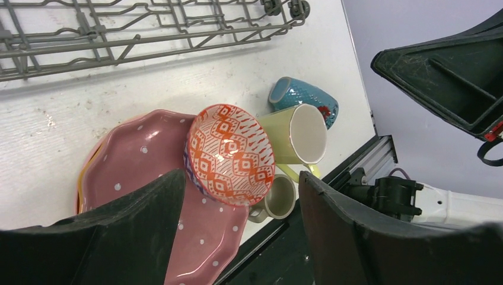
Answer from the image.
From the fingertips, the distance to the pink plate located at 140,154 comes to 0.16 m.
With the gripper as reference, the blue mug sits to the right.
From the fingertips, the distance to the bowl located at 228,154 comes to 0.18 m.
